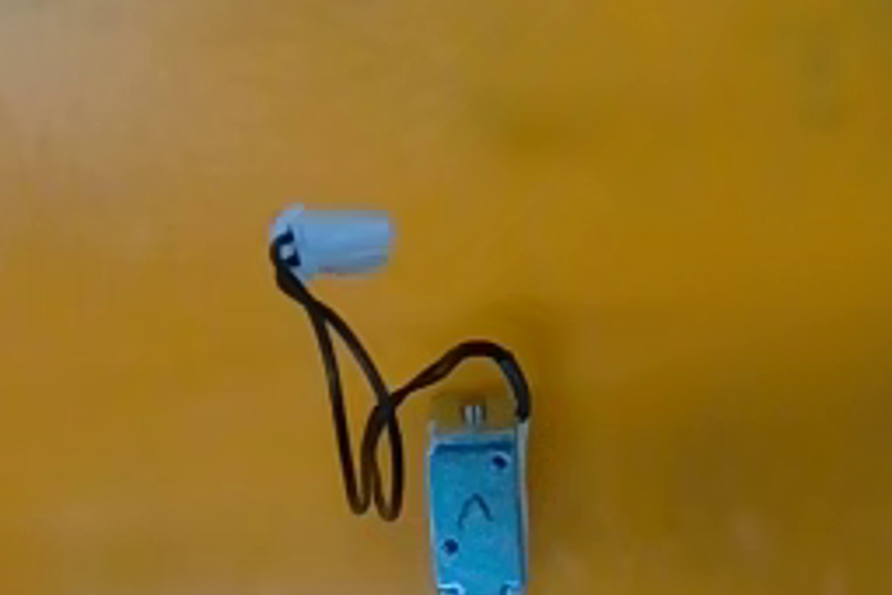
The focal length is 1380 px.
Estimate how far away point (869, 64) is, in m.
0.15
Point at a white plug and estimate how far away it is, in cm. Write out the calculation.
Position in the image: (313, 239)
Opposite edges: (271, 243), (390, 243)
Apparent size = 390 - 271 = 119 px
Physical size ≈ 1.3 cm
Depth = focal length × physical size / apparent size = 1380 × 1.3 / 119 = 15.1 cm
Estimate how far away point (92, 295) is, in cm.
15.8
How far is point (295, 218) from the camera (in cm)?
15.5
